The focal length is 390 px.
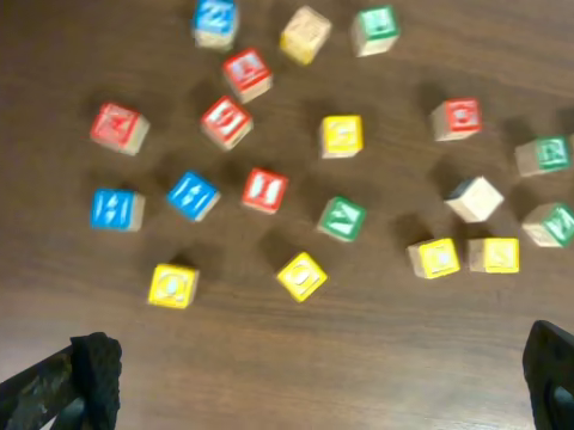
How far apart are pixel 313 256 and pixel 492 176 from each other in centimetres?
19.9

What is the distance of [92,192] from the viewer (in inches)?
13.91

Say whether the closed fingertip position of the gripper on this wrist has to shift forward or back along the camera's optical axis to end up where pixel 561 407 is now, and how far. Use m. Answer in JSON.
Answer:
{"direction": "back", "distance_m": 0.037}

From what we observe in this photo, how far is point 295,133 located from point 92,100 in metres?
0.187

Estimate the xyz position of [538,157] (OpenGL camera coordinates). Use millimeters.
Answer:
(238, 55, -352)

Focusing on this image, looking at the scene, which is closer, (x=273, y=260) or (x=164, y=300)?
(x=164, y=300)

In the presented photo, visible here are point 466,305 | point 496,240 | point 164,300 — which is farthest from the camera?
point 466,305

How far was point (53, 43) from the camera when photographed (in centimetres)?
36.6

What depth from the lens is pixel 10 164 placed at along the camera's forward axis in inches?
13.94

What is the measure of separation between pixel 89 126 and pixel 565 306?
1.608ft

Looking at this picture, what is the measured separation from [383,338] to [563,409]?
31.3cm

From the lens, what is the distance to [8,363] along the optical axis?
334 millimetres

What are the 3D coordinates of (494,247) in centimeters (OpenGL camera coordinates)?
(18.9, -3.0, -34.2)

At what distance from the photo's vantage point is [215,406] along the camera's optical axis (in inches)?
13.40

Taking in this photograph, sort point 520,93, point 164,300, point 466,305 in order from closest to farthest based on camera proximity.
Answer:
point 164,300 → point 466,305 → point 520,93

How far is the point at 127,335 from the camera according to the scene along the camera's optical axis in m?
0.341

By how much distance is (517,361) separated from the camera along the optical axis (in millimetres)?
71

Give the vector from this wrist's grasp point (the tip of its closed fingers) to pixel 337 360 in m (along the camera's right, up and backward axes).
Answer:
(0.042, -0.099, -0.256)

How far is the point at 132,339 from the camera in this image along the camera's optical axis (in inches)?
13.40

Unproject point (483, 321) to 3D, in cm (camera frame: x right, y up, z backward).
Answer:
(19.1, -10.4, -36.4)

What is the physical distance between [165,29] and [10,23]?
13.7 cm

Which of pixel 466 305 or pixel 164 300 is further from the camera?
pixel 466 305

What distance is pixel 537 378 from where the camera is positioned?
6.5 cm

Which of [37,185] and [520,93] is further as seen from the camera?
[520,93]

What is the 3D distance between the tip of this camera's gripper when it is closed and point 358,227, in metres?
0.244

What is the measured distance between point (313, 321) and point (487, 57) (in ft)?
1.052

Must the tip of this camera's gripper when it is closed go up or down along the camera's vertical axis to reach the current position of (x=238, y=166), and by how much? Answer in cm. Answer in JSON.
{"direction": "up", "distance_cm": 7.9}
